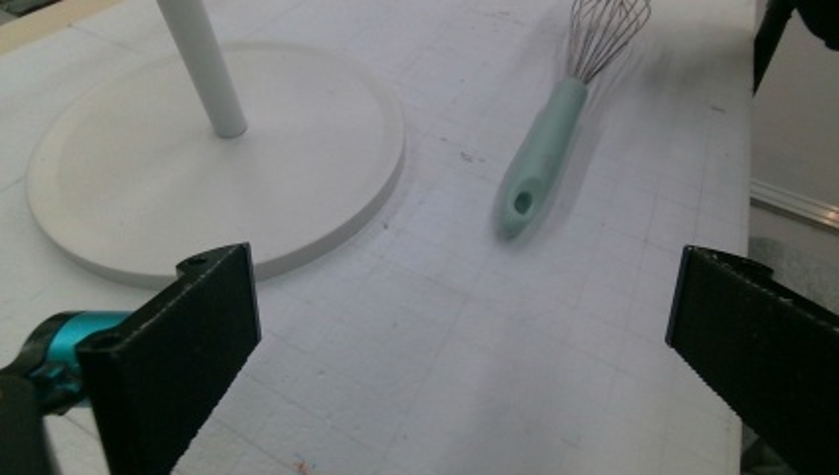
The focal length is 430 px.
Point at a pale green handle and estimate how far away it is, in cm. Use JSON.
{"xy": [543, 151], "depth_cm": 23.8}
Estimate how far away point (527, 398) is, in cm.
17.7
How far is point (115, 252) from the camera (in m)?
0.20
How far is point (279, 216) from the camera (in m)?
0.22
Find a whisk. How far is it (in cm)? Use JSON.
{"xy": [602, 32], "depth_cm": 37.7}
